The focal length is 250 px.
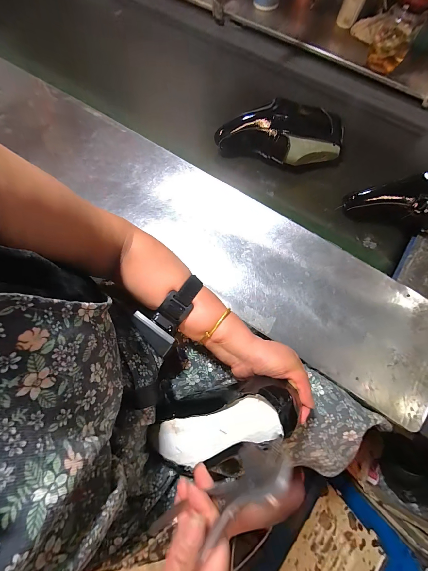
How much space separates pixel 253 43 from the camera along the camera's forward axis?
0.731m

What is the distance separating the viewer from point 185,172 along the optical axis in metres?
0.537

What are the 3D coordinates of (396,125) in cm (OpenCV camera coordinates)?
(46.9, -41.1, 64.3)

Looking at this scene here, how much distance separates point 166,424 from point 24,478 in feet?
0.743

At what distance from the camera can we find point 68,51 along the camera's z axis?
0.866 m

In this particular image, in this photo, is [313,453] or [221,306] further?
[313,453]

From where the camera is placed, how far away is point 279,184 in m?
0.599

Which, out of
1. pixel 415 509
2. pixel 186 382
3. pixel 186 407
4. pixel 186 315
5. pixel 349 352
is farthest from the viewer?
pixel 415 509

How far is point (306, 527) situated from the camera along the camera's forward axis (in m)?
0.784

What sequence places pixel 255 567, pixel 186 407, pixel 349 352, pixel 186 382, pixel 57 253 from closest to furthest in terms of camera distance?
pixel 57 253 < pixel 186 407 < pixel 186 382 < pixel 349 352 < pixel 255 567

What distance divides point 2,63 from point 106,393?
0.878 meters

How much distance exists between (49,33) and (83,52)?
101 millimetres

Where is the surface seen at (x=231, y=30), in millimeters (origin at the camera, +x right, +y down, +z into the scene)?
(51, -760, 746)

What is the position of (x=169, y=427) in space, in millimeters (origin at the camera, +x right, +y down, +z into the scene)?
(-62, 201, 353)

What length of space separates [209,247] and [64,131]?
46.4 cm

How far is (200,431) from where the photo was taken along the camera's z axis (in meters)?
0.328

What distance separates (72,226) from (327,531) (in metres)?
0.985

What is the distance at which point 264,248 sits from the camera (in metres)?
0.500

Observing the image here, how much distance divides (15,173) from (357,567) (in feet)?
3.083

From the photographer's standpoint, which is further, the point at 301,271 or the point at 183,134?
the point at 183,134

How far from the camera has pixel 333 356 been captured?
1.446ft

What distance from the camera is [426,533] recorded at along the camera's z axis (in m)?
0.671

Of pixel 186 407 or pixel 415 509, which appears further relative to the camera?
pixel 415 509
